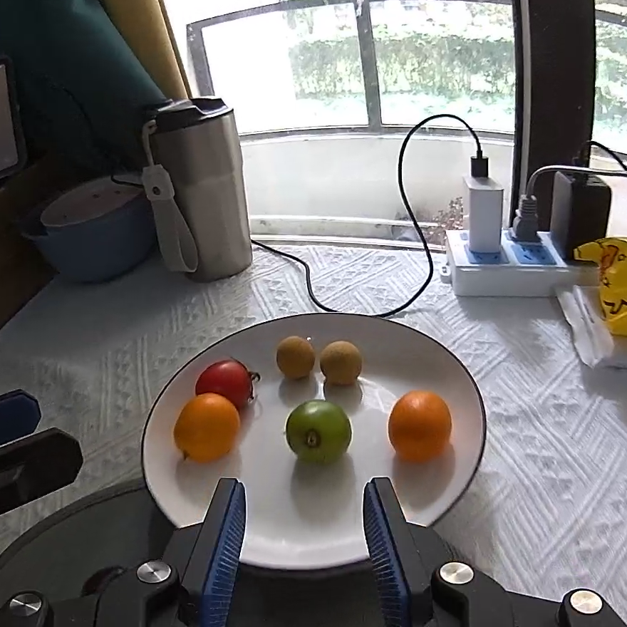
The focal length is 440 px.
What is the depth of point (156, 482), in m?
0.20
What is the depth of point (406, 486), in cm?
20.5
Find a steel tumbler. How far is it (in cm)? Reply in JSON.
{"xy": [205, 189], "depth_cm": 33.6}
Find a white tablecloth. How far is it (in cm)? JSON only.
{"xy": [559, 479], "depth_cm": 20.0}
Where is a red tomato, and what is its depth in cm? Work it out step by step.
Pixel: (224, 381)
Edges: (201, 373), (253, 389)
Size in the image = sqrt((253 - 201)^2 + (389 - 373)^2) = 54 px
Real size: about 3.2 cm
Depth = focal length * real size / size in the image = 440 * 3.2 / 54 = 26.1 cm
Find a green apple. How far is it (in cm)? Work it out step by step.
Pixel: (318, 431)
Edges: (285, 431), (352, 431)
Size in the image = 352 - 285 = 67 px
Real size: about 3.3 cm
Depth = focal length * real size / size in the image = 440 * 3.3 / 67 = 21.7 cm
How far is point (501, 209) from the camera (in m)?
0.30
